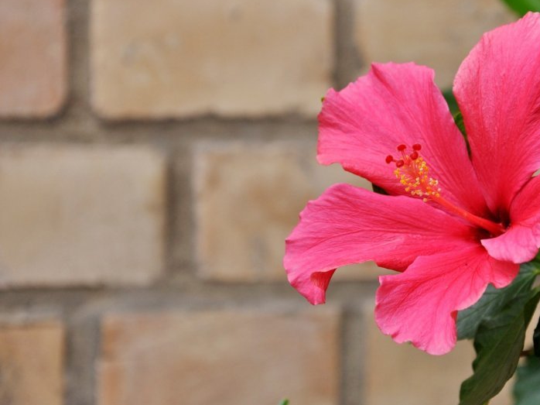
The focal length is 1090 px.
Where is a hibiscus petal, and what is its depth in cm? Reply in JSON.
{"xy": [516, 104], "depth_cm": 38.6}
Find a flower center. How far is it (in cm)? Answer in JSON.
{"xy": [429, 187], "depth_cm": 40.0}
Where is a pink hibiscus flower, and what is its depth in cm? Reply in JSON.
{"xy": [449, 180], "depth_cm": 41.3}
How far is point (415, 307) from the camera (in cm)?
36.5
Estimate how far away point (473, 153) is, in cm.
40.6
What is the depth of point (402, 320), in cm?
36.3
